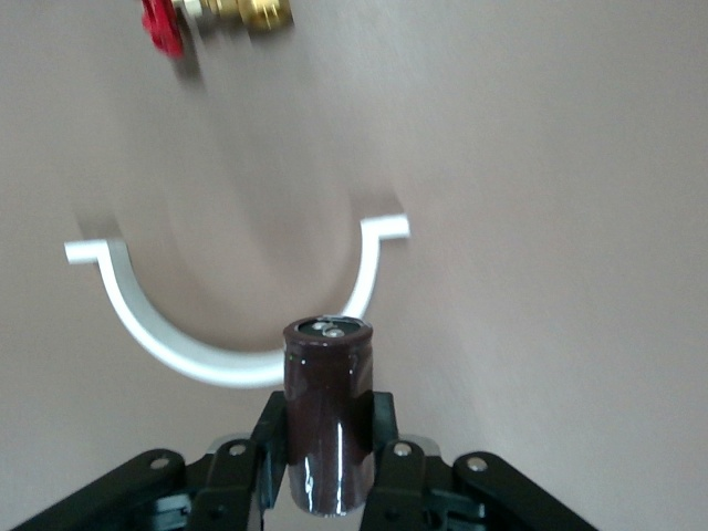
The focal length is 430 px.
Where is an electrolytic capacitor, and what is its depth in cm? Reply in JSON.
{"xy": [326, 413], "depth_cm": 13.5}
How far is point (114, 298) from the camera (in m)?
0.250
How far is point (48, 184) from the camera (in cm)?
26.5
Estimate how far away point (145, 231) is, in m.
0.267
